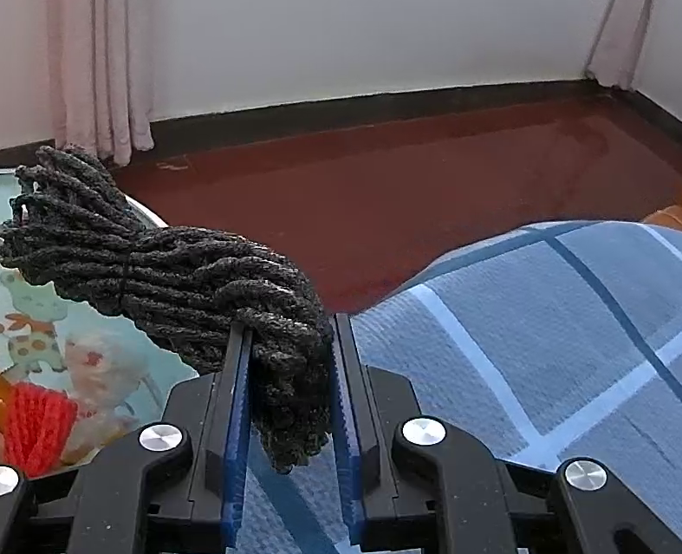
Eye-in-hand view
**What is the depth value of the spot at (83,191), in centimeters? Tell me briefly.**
That's 14.3 cm.

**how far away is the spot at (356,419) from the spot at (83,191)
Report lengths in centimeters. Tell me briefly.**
10.7 cm

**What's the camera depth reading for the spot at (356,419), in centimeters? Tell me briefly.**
I'd say 8.8 cm.

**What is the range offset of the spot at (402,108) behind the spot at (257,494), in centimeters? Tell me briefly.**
150.4 cm behind.

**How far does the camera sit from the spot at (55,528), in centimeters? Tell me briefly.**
I'd say 6.5 cm.

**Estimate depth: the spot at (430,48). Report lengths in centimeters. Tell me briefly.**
Roughly 155.9 cm.

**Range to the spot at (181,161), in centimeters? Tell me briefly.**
It's roughly 131.9 cm from the lens.

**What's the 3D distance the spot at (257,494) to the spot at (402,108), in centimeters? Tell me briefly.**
164.2 cm

